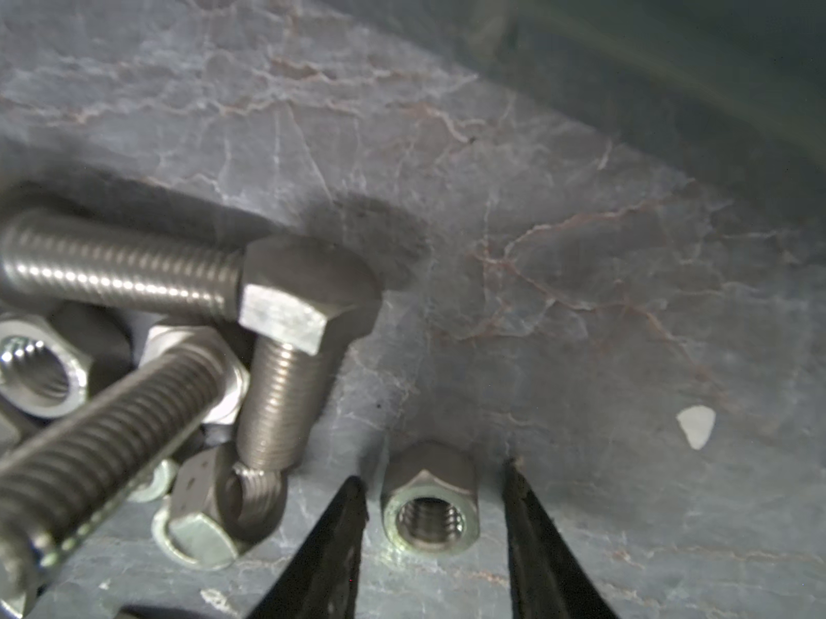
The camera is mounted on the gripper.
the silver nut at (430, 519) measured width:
2.4 cm
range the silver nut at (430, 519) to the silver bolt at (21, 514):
8.0 cm
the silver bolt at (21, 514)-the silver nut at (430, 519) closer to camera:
the silver bolt
